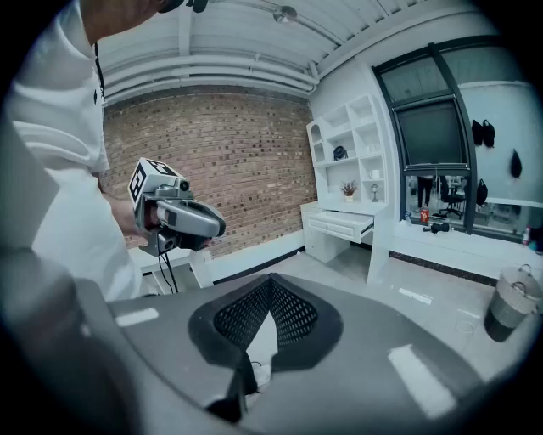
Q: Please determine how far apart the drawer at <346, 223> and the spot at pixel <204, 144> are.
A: 166 cm
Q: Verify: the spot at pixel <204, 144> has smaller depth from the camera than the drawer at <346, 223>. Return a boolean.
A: false
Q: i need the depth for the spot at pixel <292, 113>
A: 171 cm
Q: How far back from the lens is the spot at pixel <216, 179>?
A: 139 cm
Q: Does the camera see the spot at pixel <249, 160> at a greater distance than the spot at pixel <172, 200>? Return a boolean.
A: true
